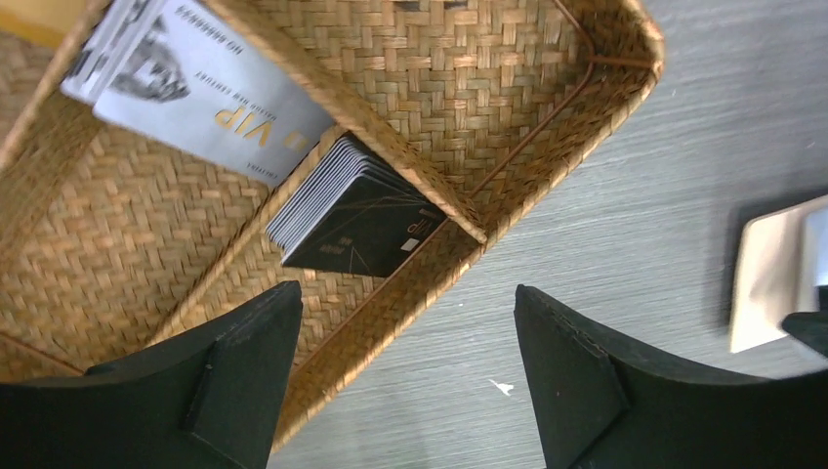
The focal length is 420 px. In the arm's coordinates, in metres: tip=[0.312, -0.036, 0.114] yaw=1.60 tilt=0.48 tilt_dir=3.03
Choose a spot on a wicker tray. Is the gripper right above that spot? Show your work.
Wicker tray: at (481, 88)
Where the gripper would land: (397, 223)
Gap right in the picture ≈ 0.045 m
Gap up in the picture ≈ 0.061 m
Picture right, in the arm's axes = (cos(yaw), sin(yaw)) = (cos(1.60), sin(1.60)) = (-0.029, 1.000)
Picture up, in the arm's axes = (-sin(yaw), cos(yaw)) = (-1.000, -0.029)
Move = gap right * picture right + gap up * picture up = 0.045 * (-0.029, 1.000) + 0.061 * (-1.000, -0.029) = (-0.062, 0.043) m
New position = tip + move = (0.312, -0.036) + (-0.062, 0.043) = (0.250, 0.007) m
Length of the move = sqrt((-0.062)^2 + 0.043^2) = 0.075 m
Lined up (within 0.02 m)? 0.075 >= 0.02, so no
